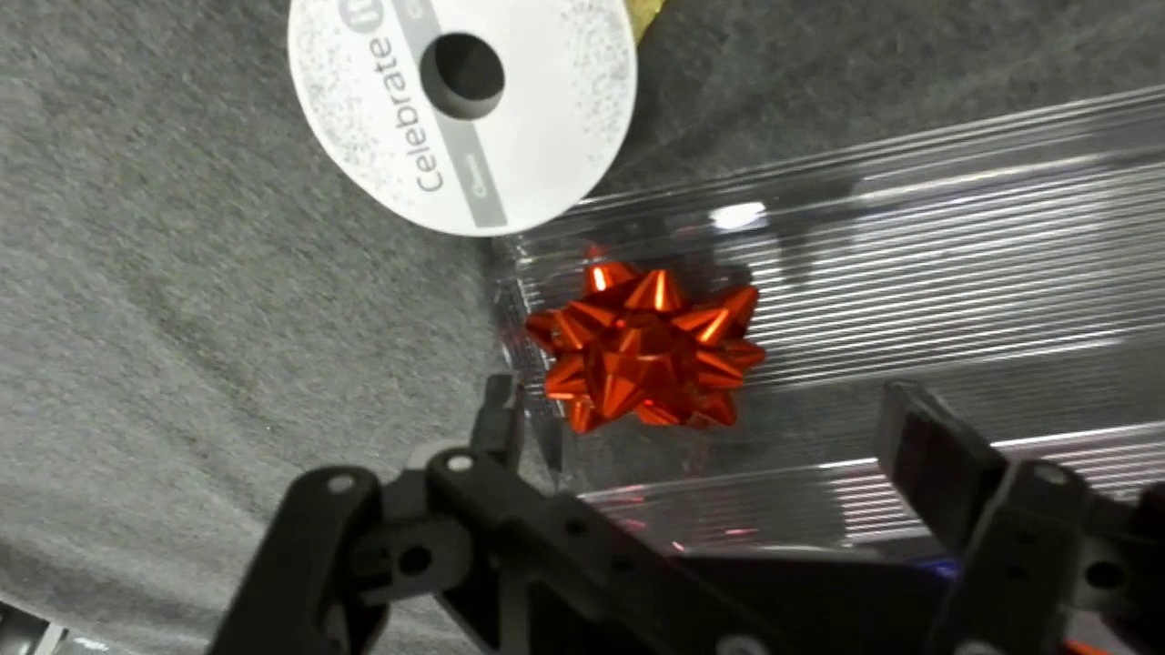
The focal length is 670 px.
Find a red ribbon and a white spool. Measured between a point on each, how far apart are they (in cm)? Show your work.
Red ribbon: pixel (646, 358), depth ~ 18.8 cm
White spool: pixel (547, 163), depth ~ 16.9 cm
Gap across the image ~ 5.7 cm
Depth gap = 18.8 - 16.9 = 1.9 cm
Straight-line distance = sqrt(gap across the image**2 + depth gap**2) = sqrt(5.7**2 + 1.9**2) = 6.0 cm
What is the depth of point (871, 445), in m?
0.232
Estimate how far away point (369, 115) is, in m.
0.165
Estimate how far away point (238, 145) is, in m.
0.191
